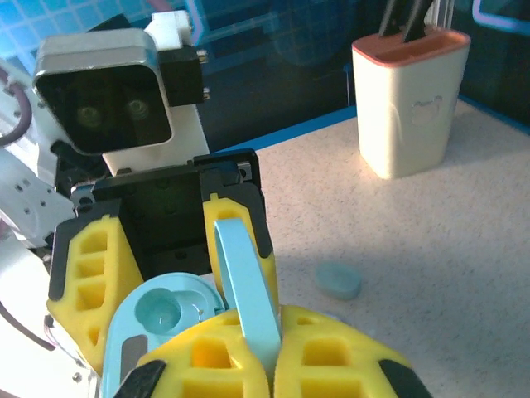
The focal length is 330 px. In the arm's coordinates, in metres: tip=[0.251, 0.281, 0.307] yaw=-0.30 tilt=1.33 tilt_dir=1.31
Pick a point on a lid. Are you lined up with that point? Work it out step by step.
Lid: at (249, 283)
Spot straight below the gripper: (271, 322)
Offset right in the image ≈ -0.002 m
Offset up in the image ≈ 0.000 m
Image right, in the arm's axes = (cos(yaw), sin(yaw)) = (cos(-0.30), sin(-0.30)) = (0.955, -0.296)
Image up, in the arm's axes = (-sin(yaw), cos(yaw)) = (0.296, 0.955)
Move = offset right · image right + offset up · image up = -0.002 · (0.955, -0.296) + 0.000 · (0.296, 0.955) = (-0.002, 0.001) m
New position = tip + move = (0.251, 0.281) + (-0.002, 0.001) = (0.249, 0.282) m
Length of the move = √((-0.002)² + 0.001²) = 0.002 m
Lined up (within 0.02 m)? 0.002 < 0.02, so yes
